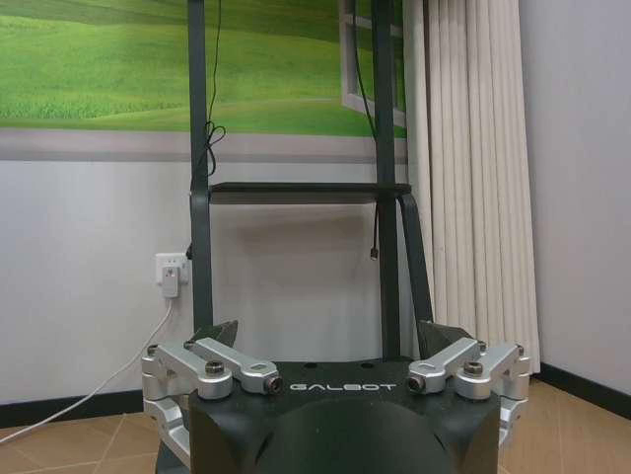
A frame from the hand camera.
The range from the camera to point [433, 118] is 111.1 cm.
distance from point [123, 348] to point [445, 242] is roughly 94.1 cm
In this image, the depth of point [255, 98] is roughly 112.5 cm.
